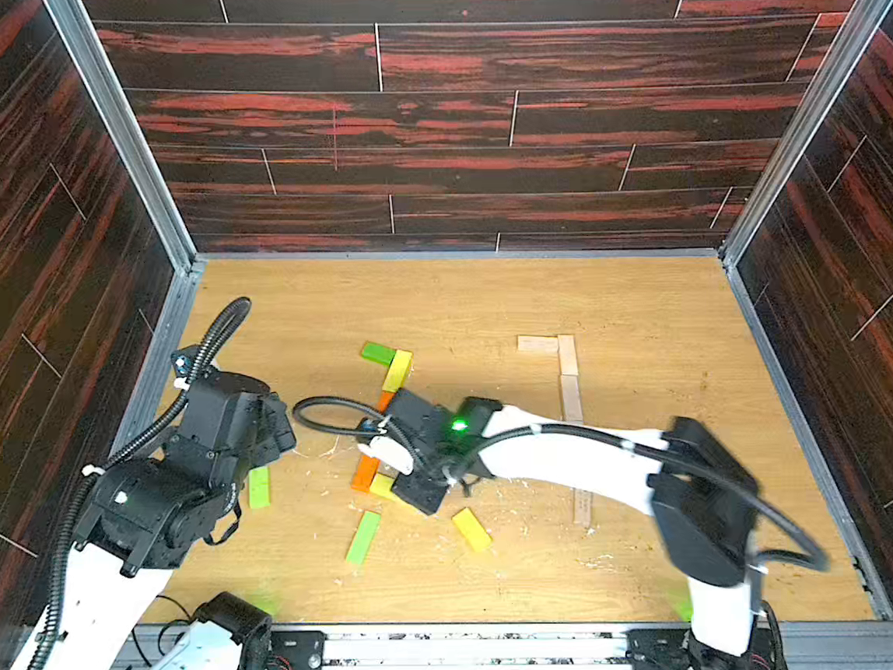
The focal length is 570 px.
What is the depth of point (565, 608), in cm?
79.5
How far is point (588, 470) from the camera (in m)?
0.51
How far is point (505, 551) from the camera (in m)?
0.84
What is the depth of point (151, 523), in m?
0.43
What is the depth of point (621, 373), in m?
1.03
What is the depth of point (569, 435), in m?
0.55
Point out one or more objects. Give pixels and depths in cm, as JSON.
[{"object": "natural wood block lying crosswise", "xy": [526, 344], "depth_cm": 106.3}, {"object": "short green block", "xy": [374, 352], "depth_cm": 106.8}]
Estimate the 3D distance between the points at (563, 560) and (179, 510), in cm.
59.6
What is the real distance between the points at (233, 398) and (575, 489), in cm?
32.2
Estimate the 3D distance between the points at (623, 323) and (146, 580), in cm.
91.5
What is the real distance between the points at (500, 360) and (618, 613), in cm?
43.6
